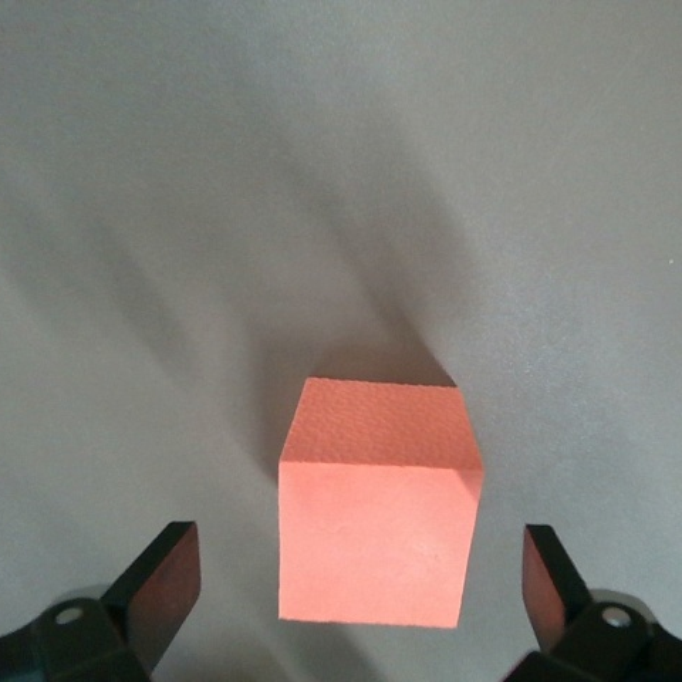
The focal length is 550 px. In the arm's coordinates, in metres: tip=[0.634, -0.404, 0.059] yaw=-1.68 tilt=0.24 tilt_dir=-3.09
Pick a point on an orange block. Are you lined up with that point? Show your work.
Orange block: pixel (380, 461)
Spot straight below the gripper: (360, 544)
Offset right in the image ≈ 0.007 m
Offset up in the image ≈ 0.027 m
Image right, in the arm's axes = (cos(yaw), sin(yaw)) = (cos(-1.68), sin(-1.68)) = (-0.109, -0.994)
Image up, in the arm's axes = (-sin(yaw), cos(yaw)) = (0.994, -0.109)
Move = offset right × image right + offset up × image up = 0.007 × (-0.109, -0.994) + 0.027 × (0.994, -0.109) = (0.026, -0.010) m
New position = tip + move = (0.634, -0.404) + (0.026, -0.010) = (0.660, -0.414) m
Distance to move = √(0.026² + (-0.010)²) = 0.028 m
Lined up (within 0.02 m)? 0.028 ≥ 0.02, so no
